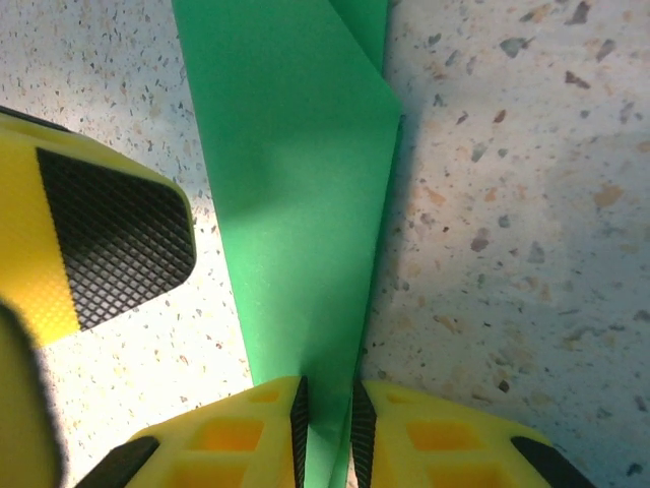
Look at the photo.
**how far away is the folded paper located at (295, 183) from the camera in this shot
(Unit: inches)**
3.5in

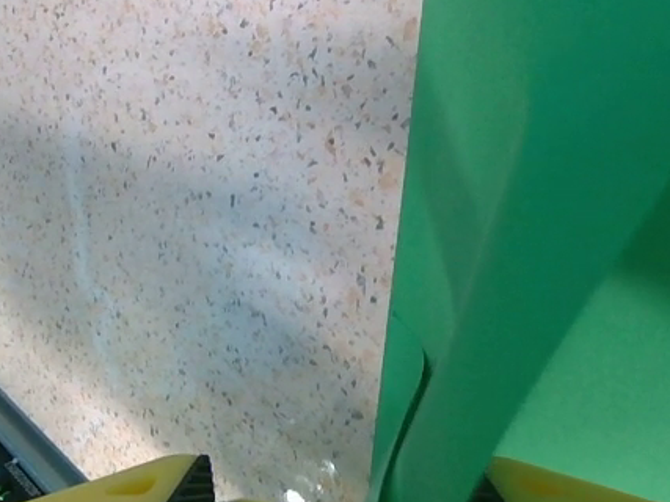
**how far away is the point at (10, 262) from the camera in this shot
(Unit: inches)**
13.6in

